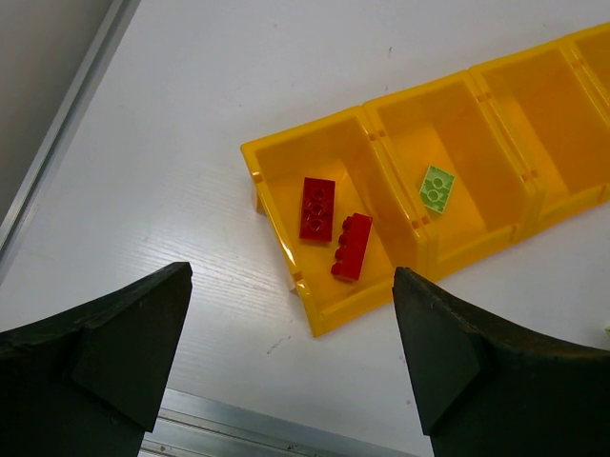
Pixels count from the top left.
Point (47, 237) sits 0.360 m from the camera.
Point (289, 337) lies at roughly 0.365 m from the camera.
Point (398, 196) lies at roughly 0.326 m from the camera.
